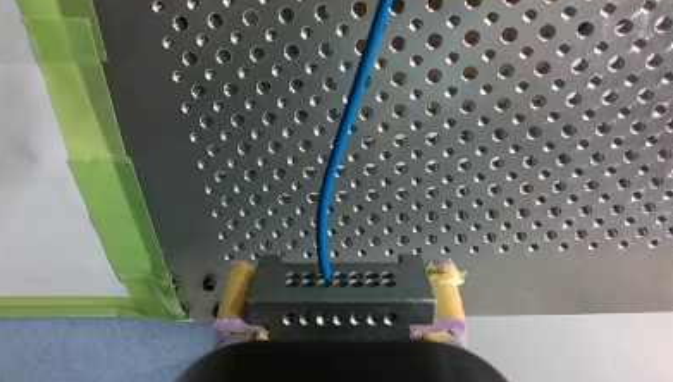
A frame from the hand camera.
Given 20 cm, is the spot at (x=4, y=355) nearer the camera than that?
no

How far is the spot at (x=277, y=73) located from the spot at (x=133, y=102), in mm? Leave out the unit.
92

